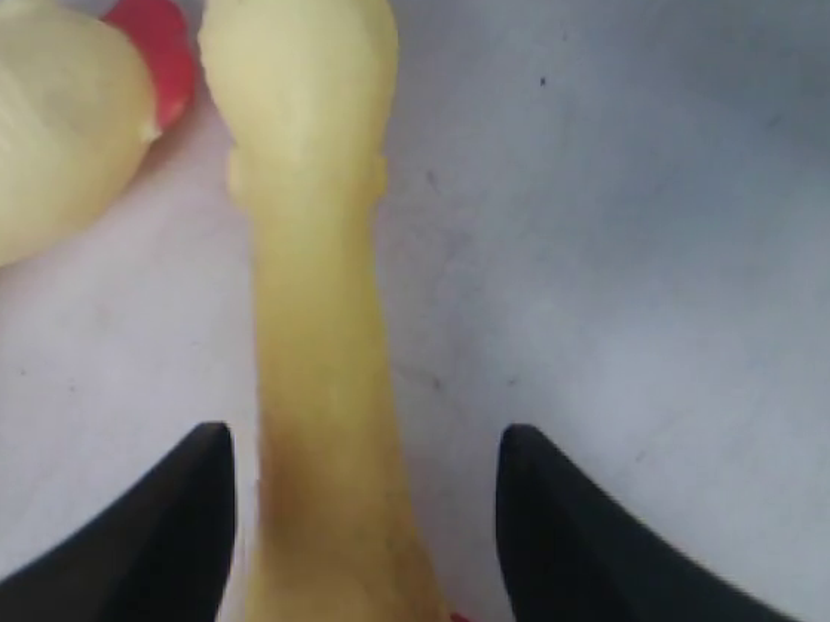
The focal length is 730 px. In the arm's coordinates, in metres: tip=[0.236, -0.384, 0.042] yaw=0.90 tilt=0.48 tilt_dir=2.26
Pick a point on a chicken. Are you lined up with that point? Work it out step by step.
Chicken: pixel (28, 112)
Spot straight below the gripper: (372, 474)
Offset right in the picture ≈ -0.061 m
Offset up in the picture ≈ 0.062 m
Picture right, in the arm's axes = (cos(yaw), sin(yaw)) = (cos(0.90), sin(0.90)) = (0.622, 0.783)
Picture up, in the arm's axes = (-sin(yaw), cos(yaw)) = (-0.783, 0.622)
Move = offset right × picture right + offset up × picture up = -0.061 × (0.622, 0.783) + 0.062 × (-0.783, 0.622) = (-0.086, -0.009) m
Goal = tip + move = (0.236, -0.384) + (-0.086, -0.009) = (0.150, -0.393) m
Length of the move = √((-0.086)² + (-0.009)²) = 0.086 m
Lined up (within 0.02 m)? 0.086 ≥ 0.02, so no
